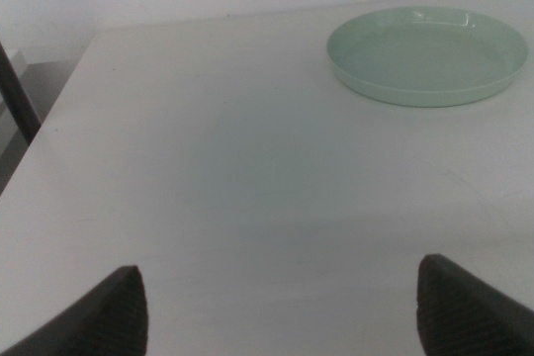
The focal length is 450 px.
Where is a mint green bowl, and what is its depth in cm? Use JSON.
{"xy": [427, 57], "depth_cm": 44.7}
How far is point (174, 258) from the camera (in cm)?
27.7
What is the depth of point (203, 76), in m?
0.464
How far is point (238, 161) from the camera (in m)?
0.348
